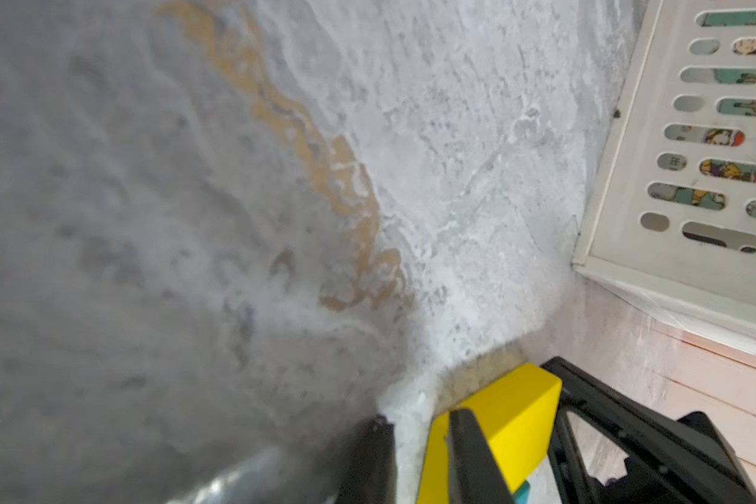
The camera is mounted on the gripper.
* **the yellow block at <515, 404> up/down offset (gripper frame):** 2.5 cm down
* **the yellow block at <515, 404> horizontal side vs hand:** Right
